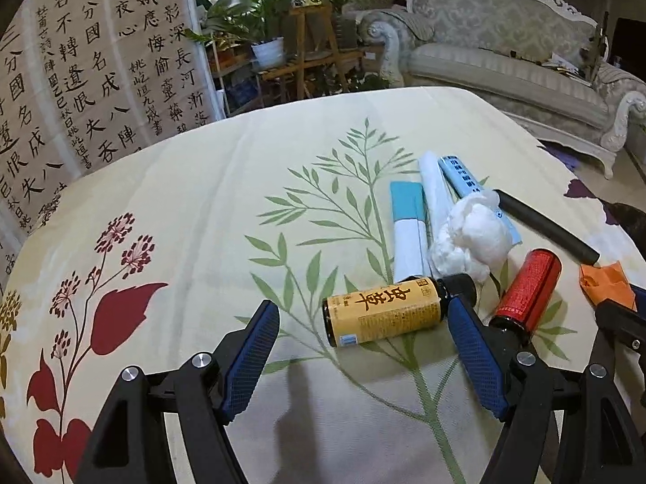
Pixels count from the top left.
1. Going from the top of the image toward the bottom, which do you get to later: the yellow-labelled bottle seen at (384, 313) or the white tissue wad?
the yellow-labelled bottle
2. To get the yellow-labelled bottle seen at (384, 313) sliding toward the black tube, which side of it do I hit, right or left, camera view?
left
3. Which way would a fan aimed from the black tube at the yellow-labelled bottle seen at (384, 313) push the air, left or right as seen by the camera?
left
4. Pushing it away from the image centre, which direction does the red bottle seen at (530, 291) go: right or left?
right
